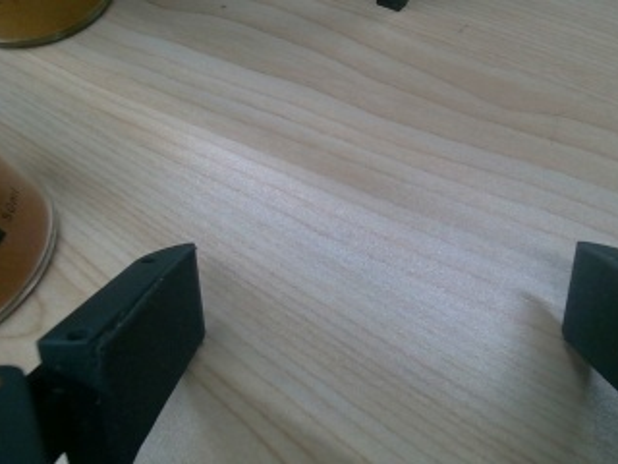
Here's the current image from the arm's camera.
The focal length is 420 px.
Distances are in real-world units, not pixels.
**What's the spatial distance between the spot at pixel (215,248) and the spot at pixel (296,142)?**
0.04m

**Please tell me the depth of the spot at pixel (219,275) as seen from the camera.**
0.10m

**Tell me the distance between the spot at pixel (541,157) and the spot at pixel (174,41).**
0.12m

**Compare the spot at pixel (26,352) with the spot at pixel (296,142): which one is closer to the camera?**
the spot at pixel (26,352)

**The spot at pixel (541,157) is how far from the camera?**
0.11m

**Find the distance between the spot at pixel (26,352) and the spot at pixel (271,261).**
0.05m

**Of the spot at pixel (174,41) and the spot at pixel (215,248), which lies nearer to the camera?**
the spot at pixel (215,248)

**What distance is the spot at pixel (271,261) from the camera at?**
0.10m

